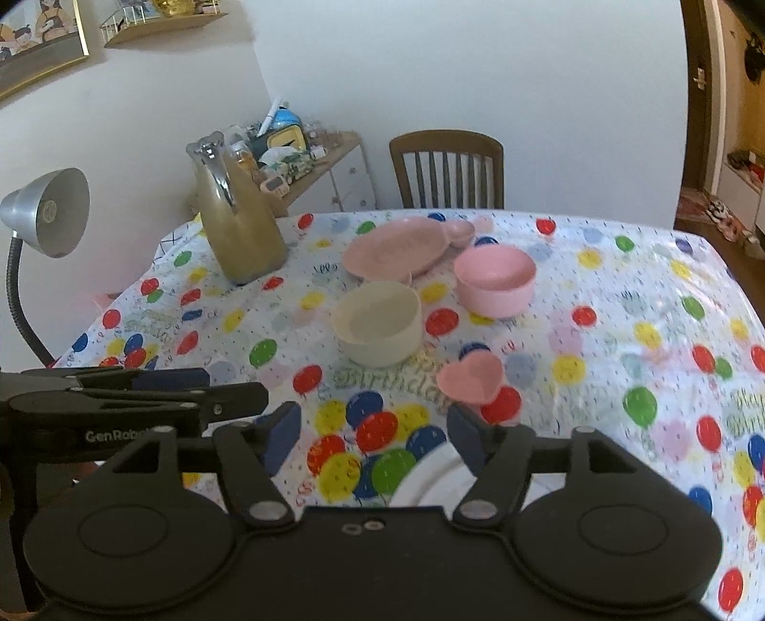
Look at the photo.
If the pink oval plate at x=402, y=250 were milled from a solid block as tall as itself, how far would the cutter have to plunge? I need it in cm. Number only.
2
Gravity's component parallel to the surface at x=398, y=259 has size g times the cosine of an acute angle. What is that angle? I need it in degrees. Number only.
88
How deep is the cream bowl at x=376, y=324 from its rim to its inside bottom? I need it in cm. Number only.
4
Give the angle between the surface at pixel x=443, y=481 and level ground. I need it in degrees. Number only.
28
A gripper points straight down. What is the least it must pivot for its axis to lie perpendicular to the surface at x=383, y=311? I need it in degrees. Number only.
42
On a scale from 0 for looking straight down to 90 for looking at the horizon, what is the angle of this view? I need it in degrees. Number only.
49
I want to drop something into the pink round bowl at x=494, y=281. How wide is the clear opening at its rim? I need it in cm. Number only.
10
